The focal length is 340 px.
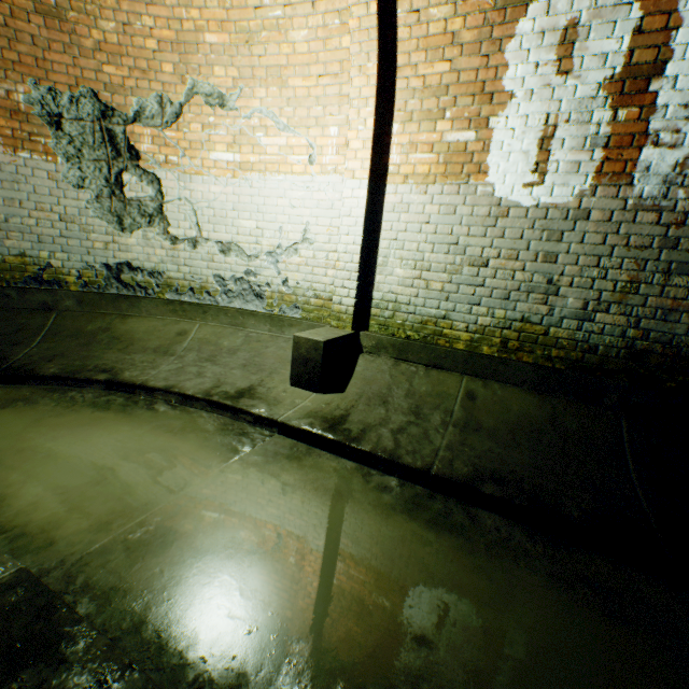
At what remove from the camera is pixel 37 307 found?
4.23 m

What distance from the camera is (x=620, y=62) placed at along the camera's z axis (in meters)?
2.61

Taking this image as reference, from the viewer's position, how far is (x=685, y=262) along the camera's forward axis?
8.82 ft

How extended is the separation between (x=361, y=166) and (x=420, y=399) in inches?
93.4

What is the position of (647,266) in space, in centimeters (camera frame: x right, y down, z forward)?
(245, -63, 279)

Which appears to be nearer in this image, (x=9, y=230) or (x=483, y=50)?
(x=483, y=50)

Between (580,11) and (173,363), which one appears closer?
(580,11)

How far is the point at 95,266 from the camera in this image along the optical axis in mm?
4402

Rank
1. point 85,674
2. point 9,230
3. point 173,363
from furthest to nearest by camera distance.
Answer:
1. point 9,230
2. point 173,363
3. point 85,674

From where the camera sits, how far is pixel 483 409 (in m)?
3.05

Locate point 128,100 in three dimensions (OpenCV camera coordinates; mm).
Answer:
(-2498, -2822, 3986)

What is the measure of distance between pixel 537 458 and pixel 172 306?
437 centimetres

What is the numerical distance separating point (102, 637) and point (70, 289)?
15.0ft

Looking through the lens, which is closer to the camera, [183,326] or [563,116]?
[563,116]

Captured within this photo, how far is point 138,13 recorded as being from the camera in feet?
11.8

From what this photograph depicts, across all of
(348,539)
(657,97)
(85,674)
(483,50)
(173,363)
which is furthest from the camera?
(173,363)

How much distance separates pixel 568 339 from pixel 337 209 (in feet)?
8.76

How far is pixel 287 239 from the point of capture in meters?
4.14

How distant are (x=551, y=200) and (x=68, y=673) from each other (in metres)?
3.96

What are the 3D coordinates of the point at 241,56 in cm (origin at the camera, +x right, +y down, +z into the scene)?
(-111, -310, 370)

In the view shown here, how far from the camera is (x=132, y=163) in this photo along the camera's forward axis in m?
4.18

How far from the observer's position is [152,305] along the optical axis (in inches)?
177

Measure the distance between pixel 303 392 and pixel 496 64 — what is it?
11.0 feet
